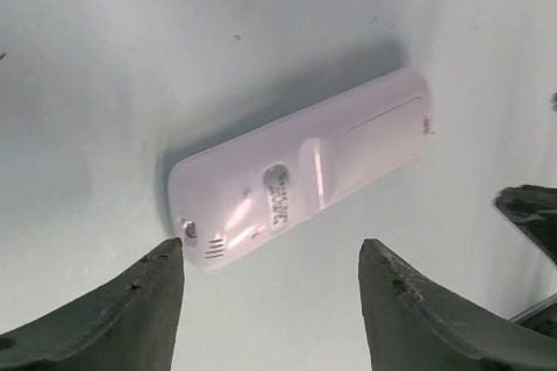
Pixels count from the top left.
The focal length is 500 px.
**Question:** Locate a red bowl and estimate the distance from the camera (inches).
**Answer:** can't see any red bowl

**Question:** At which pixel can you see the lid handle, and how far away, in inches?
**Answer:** lid handle not found

**Question:** Do you have the remote in sight? Write 1 for yes and 0 for no.
**Answer:** 1

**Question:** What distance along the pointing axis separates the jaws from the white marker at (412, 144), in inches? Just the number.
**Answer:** not in view

